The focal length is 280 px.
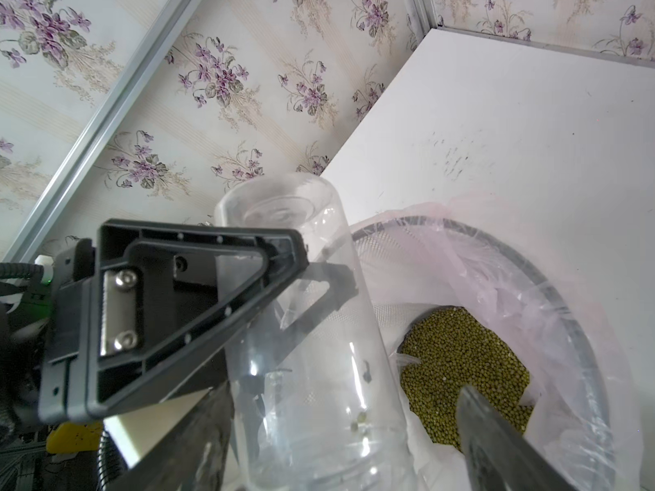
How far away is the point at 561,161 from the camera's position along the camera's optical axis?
1.336ft

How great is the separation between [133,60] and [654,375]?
2.607 feet

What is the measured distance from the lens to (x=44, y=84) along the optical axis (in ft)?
1.401

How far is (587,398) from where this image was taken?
134 millimetres

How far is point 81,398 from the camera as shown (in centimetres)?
10.0

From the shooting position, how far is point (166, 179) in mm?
582

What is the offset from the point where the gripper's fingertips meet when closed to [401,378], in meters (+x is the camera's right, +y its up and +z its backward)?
(0.109, -0.140, -0.322)

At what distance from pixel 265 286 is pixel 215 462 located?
5.3 cm

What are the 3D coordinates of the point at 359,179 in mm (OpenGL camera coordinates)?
(75, 142, -628)

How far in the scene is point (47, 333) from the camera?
4.71 inches

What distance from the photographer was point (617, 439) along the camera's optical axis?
0.127 metres

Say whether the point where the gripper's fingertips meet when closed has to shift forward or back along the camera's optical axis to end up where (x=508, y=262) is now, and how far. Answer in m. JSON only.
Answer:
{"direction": "forward", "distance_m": 0.081}

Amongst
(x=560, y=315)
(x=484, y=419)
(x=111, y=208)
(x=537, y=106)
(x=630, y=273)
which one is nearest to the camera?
(x=484, y=419)

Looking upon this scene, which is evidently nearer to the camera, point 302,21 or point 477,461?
point 477,461

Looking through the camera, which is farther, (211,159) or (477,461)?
(211,159)

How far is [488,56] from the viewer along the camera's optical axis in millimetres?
538

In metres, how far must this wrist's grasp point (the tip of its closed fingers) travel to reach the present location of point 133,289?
0.093

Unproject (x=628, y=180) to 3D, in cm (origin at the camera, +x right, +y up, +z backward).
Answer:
(41.2, 8.3, -35.4)

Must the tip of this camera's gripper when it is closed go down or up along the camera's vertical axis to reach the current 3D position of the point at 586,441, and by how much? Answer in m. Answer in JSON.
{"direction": "down", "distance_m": 0.042}

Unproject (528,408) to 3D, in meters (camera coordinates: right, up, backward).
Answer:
(0.233, -0.177, -0.307)

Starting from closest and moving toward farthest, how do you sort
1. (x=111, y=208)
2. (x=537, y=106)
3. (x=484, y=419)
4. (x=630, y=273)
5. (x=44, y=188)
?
(x=484, y=419) → (x=630, y=273) → (x=537, y=106) → (x=44, y=188) → (x=111, y=208)

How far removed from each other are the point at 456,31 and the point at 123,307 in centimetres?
79.0

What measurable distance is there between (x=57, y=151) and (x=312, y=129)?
47.9 centimetres

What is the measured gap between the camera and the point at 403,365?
0.422 m

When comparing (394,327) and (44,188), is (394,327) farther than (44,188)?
No

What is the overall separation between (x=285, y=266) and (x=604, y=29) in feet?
2.121

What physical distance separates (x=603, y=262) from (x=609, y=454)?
0.323 metres
